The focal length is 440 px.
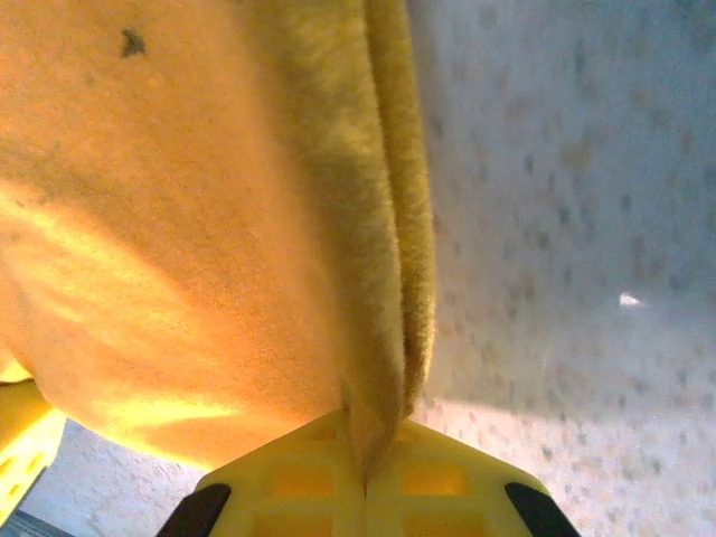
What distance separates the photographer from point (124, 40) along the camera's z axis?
7.1 centimetres

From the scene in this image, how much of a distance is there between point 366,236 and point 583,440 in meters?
0.06

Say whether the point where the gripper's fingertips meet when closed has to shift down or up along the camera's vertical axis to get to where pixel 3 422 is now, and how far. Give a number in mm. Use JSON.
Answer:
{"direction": "down", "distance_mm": 20}

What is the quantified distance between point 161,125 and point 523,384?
0.08 m

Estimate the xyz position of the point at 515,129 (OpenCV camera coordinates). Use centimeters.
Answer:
(2.2, -2.0, 6.1)

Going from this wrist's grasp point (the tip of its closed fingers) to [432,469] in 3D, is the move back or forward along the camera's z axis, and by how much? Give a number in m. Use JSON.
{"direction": "back", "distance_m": 0.022}

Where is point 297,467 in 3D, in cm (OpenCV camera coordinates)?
(-1.0, 3.2, 7.1)

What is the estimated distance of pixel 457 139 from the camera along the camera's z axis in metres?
0.07

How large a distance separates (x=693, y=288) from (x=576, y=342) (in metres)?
0.02

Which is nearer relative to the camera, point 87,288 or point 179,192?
point 179,192

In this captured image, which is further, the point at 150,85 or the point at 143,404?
the point at 143,404

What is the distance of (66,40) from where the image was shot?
74 millimetres

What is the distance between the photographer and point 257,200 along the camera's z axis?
0.255ft

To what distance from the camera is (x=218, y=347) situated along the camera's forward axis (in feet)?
0.33

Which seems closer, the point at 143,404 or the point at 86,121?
the point at 86,121

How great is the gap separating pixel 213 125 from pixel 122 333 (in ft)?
0.21

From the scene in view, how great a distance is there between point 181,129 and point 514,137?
55 millimetres

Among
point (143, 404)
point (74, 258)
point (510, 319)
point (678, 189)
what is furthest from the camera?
point (143, 404)

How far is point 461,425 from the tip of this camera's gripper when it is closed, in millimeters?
22

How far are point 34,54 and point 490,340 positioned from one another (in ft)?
0.32

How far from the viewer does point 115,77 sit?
7.5cm

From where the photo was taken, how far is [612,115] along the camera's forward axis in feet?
0.18

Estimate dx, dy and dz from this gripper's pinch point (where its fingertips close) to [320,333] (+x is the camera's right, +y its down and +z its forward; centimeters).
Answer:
(-0.9, -2.3, -0.7)

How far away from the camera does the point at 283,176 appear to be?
71 millimetres

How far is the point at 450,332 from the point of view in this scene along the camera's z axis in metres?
0.09

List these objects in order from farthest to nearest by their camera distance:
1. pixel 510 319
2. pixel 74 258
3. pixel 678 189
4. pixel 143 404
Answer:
pixel 143 404 > pixel 74 258 > pixel 510 319 > pixel 678 189

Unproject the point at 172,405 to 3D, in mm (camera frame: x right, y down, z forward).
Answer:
(-51, 36, 119)
